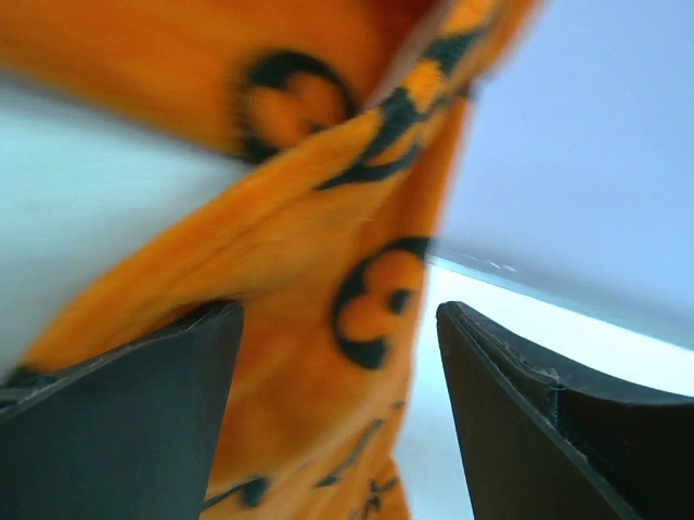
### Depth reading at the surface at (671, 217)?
~482 mm

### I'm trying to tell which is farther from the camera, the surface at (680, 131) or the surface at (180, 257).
the surface at (680, 131)

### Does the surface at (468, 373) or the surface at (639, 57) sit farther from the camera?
the surface at (639, 57)

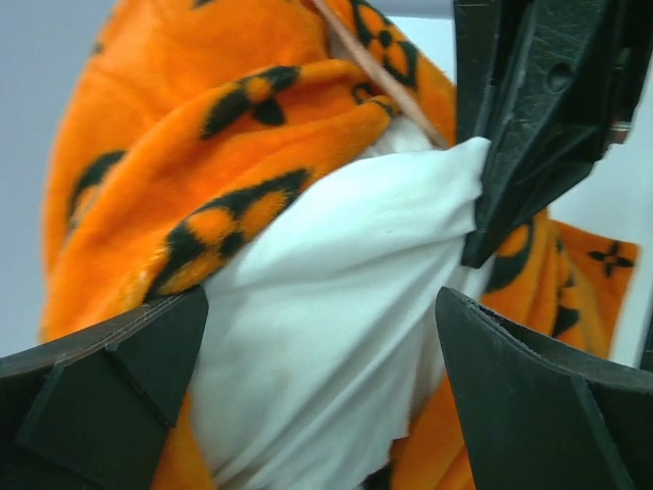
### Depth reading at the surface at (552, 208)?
~577 mm

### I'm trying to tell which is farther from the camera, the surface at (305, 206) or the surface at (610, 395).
the surface at (305, 206)

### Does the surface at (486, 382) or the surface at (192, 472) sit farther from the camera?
the surface at (192, 472)

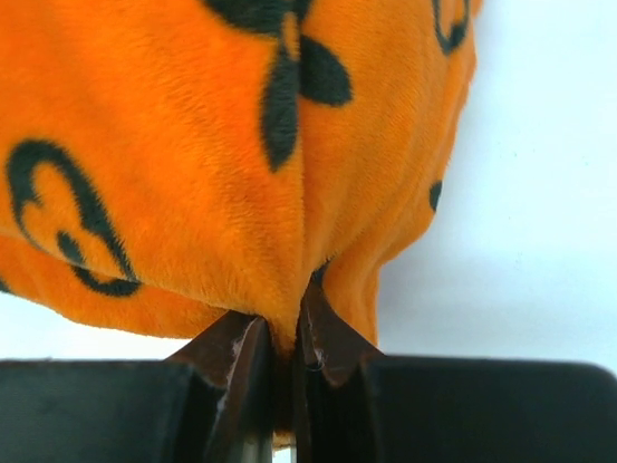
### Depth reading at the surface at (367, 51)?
~136 mm

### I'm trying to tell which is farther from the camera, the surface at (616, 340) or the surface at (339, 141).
the surface at (616, 340)

